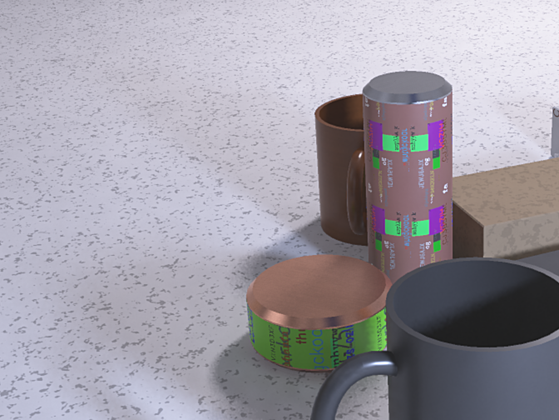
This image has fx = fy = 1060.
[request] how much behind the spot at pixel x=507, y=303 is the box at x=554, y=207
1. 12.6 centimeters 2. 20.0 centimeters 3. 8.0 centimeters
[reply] 2
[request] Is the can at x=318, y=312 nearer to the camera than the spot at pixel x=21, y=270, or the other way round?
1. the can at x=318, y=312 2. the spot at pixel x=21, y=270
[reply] 1
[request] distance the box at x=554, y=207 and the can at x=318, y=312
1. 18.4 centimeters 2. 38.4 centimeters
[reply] 1
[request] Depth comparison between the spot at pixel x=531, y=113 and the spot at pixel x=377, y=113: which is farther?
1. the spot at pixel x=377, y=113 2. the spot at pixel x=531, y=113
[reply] 2
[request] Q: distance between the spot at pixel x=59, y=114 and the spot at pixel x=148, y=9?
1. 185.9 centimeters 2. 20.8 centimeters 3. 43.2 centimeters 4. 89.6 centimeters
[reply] 3
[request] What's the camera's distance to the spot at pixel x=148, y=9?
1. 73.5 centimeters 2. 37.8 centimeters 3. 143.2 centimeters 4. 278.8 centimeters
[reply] 3
